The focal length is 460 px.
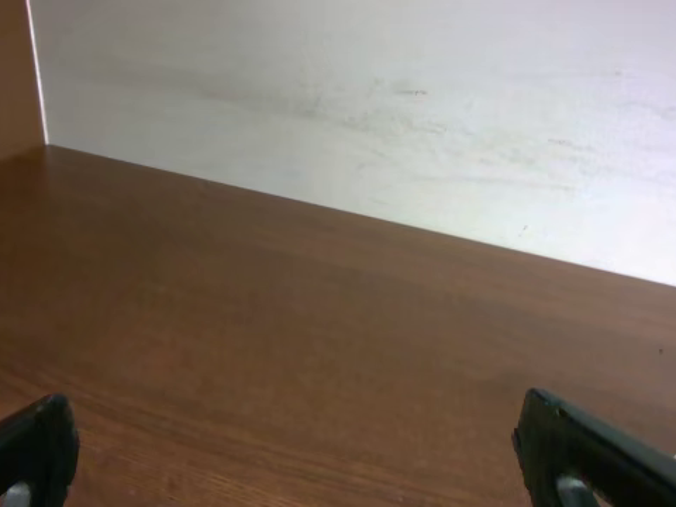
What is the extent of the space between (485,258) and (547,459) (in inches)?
20.56

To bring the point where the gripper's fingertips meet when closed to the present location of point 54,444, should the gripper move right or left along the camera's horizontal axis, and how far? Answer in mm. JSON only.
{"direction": "left", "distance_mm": 46}

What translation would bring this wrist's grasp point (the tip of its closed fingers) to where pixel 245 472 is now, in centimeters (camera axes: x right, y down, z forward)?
(-4.7, 9.7, 17.3)

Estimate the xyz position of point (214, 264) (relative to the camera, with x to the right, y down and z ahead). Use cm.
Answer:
(-12.8, 1.1, 46.3)

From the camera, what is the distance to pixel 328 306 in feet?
1.43

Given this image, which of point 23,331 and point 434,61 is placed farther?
point 434,61

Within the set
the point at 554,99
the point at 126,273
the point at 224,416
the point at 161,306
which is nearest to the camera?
the point at 224,416

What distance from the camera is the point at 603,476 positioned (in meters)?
0.07

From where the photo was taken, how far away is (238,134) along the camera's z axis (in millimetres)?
626

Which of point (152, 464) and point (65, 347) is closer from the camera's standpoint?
point (152, 464)

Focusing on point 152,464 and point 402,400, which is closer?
point 152,464

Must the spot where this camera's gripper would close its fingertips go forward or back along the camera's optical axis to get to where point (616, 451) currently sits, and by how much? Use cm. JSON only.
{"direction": "back", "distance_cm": 2.4}

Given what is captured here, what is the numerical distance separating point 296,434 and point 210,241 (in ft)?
0.88

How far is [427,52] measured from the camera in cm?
54.1

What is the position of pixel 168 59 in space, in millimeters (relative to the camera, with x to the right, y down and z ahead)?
(-231, -263, 601)

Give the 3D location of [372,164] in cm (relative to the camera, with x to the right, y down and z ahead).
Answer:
(4.4, -11.8, 60.9)

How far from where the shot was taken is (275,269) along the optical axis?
0.48 metres

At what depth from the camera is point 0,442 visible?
6.8 centimetres

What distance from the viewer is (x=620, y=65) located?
0.51m

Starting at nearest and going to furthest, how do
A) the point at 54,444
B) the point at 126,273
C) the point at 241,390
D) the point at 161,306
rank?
the point at 54,444 → the point at 241,390 → the point at 161,306 → the point at 126,273

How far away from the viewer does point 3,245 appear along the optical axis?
425 mm

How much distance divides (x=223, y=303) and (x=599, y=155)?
46.3 centimetres

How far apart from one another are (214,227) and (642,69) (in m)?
0.50

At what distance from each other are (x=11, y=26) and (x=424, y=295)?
665 mm

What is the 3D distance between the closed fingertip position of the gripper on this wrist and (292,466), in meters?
0.21

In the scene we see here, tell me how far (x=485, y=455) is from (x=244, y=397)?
0.17m

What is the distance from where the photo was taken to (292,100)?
0.59m
